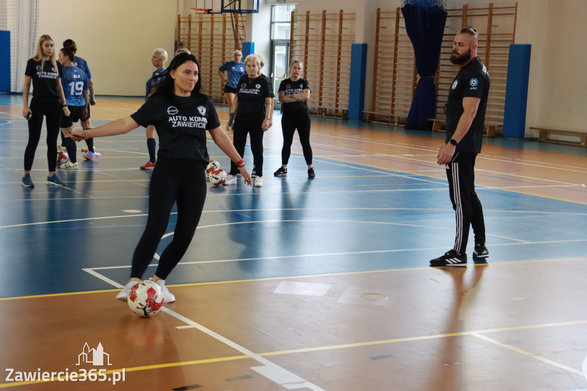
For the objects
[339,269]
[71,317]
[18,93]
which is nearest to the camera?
[71,317]

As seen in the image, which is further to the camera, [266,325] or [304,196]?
[304,196]

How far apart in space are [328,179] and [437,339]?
664 centimetres

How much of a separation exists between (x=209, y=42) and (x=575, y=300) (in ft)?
87.4

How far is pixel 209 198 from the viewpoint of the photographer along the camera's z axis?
859 cm

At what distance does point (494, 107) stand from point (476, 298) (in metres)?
15.2

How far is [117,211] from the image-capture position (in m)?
7.52

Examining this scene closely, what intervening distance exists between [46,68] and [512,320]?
255 inches

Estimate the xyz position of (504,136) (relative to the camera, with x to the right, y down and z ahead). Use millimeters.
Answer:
(5502, -1545, 18500)

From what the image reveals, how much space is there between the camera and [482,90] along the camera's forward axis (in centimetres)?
559

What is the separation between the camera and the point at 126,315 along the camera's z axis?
14.0 feet

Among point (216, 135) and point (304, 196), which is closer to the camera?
point (216, 135)

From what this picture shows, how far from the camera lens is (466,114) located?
5574 mm

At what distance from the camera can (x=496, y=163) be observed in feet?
42.9

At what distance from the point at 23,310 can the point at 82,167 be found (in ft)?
21.9

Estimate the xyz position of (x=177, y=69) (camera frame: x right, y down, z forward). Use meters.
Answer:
(-0.70, -0.76, 4.30)

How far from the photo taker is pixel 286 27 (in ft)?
87.7

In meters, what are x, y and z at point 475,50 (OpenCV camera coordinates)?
(1.47, -1.17, 5.75)

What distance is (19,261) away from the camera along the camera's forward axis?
5328mm

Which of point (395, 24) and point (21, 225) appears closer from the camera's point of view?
point (21, 225)

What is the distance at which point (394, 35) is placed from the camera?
2153 cm

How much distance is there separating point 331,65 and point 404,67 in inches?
129

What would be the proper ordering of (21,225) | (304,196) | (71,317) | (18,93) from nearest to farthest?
(71,317) < (21,225) < (304,196) < (18,93)
